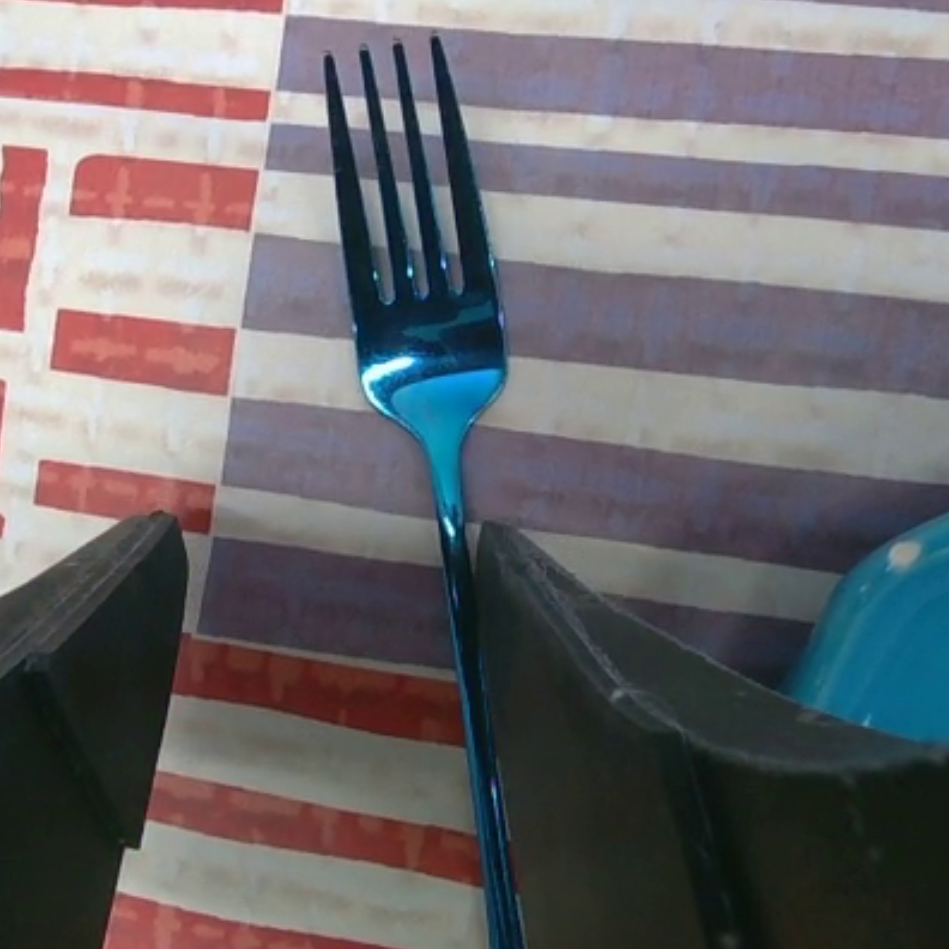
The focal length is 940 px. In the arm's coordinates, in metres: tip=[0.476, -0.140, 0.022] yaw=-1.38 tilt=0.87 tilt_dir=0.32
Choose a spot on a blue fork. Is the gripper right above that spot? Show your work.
Blue fork: at (427, 363)
Going straight down, the gripper lands at: (323, 527)
Offset right in the picture ≈ 0.016 m
Offset up in the picture ≈ 0.027 m
Picture right, in the arm's axes = (cos(yaw), sin(yaw)) = (cos(-1.38), sin(-1.38)) = (0.190, -0.982)
Picture up, in the arm's axes = (-sin(yaw), cos(yaw)) = (0.982, 0.190)
Move = offset right · picture right + offset up · picture up = 0.016 · (0.190, -0.982) + 0.027 · (0.982, 0.190) = (0.030, -0.011) m
Goal = tip + move = (0.476, -0.140) + (0.030, -0.011) = (0.506, -0.151) m
Distance to move = √(0.030² + (-0.011)²) = 0.032 m
Lined up (within 0.02 m)? 0.032 ≥ 0.02, so no
